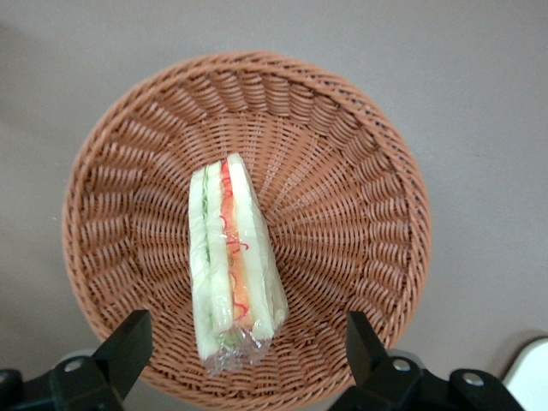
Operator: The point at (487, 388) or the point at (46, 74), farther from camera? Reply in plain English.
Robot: The point at (46, 74).
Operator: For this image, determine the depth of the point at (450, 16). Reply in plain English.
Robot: Roughly 28.9 centimeters.
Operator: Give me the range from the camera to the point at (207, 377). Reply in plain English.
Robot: Its depth is about 29.5 centimeters.
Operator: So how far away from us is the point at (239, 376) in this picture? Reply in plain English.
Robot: Roughly 29.7 centimeters.
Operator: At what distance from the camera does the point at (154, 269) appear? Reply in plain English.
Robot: That's 31.0 centimeters.
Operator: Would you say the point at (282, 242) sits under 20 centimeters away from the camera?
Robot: No.
